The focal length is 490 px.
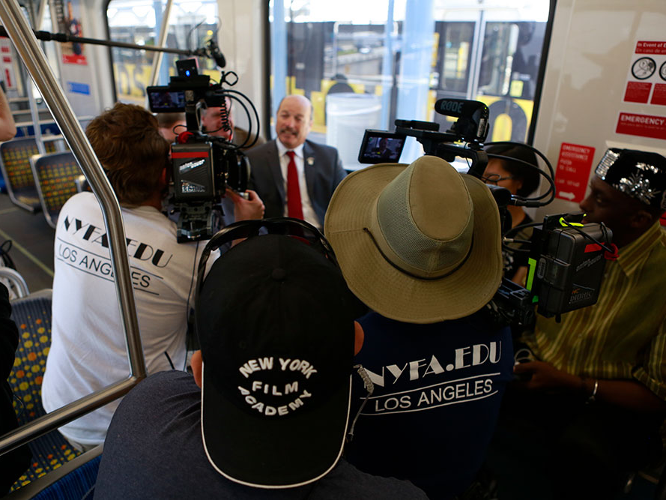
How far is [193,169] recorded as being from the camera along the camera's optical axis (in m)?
1.49

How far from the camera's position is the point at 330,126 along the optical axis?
4181 mm

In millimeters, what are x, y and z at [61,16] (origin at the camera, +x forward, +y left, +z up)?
(5993, 3389, 2912)

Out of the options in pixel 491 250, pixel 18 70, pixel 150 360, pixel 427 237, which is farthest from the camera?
pixel 18 70

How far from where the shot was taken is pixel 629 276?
1.79 m

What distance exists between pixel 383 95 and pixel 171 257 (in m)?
2.79

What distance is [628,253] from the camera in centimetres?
179

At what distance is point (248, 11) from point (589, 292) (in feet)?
12.1

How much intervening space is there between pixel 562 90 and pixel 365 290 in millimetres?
1976

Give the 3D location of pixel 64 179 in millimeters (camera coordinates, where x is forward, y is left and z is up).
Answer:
(4808, 2688, 704)

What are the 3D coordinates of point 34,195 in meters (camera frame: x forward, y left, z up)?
(5.65, 3.52, 0.64)

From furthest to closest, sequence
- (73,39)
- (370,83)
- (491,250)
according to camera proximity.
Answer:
1. (370,83)
2. (73,39)
3. (491,250)

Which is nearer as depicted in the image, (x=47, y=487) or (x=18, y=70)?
(x=47, y=487)

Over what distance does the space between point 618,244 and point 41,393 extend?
2.19 meters

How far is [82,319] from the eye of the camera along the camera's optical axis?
1.38m

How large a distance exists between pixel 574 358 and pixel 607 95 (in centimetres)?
133

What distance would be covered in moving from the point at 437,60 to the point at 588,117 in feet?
4.29

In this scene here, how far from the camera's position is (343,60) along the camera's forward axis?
4016mm

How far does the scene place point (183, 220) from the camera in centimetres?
145

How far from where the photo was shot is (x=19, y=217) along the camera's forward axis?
561 centimetres

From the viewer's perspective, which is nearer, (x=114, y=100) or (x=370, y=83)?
(x=370, y=83)

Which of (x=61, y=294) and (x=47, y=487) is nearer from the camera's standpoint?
(x=47, y=487)

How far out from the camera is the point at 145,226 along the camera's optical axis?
144 centimetres
